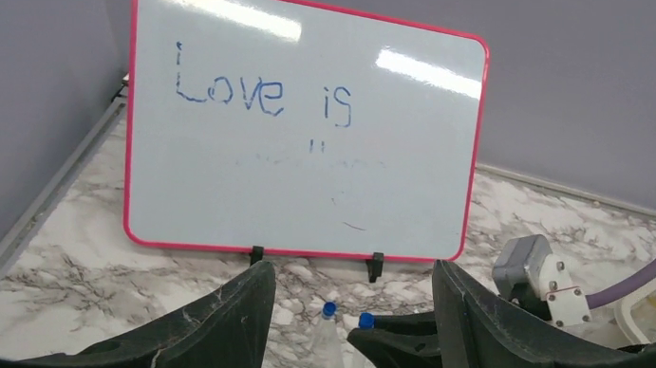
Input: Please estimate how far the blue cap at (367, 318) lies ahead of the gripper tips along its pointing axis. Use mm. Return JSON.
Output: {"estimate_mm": 75}
